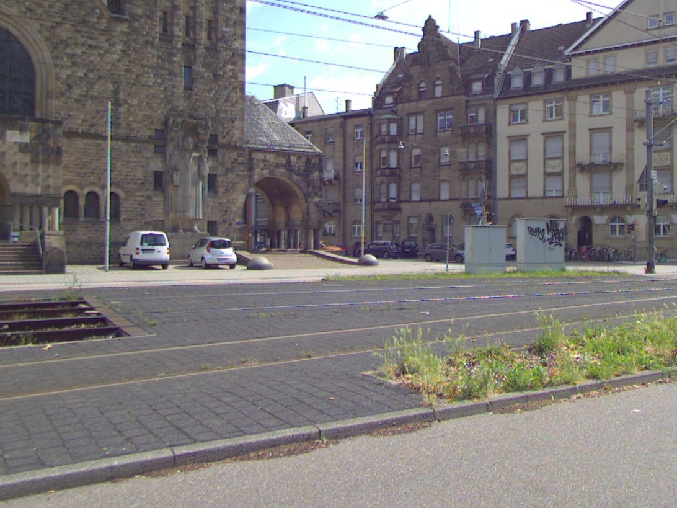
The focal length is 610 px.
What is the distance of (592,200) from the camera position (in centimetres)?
5425

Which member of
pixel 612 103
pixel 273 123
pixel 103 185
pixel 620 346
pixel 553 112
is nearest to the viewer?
pixel 620 346

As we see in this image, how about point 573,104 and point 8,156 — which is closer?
point 8,156

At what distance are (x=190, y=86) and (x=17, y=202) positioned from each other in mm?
11717

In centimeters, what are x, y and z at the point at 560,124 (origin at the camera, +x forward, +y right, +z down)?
(5663, 2108, -1176)

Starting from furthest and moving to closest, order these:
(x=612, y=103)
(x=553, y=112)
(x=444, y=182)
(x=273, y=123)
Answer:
1. (x=444, y=182)
2. (x=553, y=112)
3. (x=612, y=103)
4. (x=273, y=123)

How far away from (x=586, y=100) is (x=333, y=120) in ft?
95.5

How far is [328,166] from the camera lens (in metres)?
71.6

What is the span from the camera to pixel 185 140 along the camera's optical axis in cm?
3539

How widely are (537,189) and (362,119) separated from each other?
2222cm

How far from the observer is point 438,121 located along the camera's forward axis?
67.2 metres

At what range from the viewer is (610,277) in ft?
63.1

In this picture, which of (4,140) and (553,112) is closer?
(4,140)

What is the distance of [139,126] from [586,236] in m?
42.6

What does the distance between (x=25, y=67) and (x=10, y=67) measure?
0.67 metres

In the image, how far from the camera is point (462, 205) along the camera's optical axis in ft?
206

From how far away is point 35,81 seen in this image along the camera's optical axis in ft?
106

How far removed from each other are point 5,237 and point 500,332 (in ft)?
87.9

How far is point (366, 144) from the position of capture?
69897 millimetres

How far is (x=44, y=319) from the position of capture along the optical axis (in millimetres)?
10229

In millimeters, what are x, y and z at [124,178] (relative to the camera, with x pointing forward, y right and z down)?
(34295, -11831, -4081)

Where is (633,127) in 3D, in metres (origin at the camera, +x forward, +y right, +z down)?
(52.77, 26.27, -10.79)
